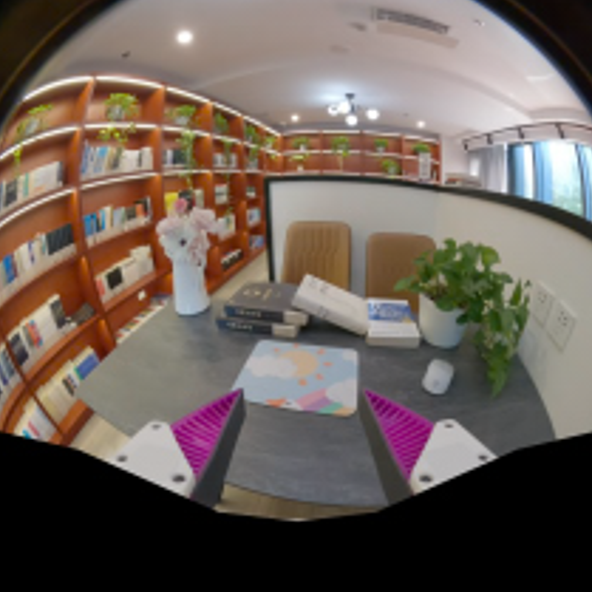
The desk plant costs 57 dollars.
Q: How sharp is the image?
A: Slightly blurry and low resolution
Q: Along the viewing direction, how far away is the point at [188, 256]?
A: It's roughly 65.0 cm from the lens.
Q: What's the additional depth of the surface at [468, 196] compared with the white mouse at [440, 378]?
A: Roughly 43.4 cm farther from the camera.
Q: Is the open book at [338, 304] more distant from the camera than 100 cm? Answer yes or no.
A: no
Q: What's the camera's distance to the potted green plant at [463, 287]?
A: Roughly 41.5 cm.
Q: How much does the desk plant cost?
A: The desk plant costs 57 dollars.
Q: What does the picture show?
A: A wide-angle view shows a two-fingered gripper over a grey table with books, a mouse, a mat and plants, in a room lined with bookshelves.
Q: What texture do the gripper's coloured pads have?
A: Ridged, with parallel lines
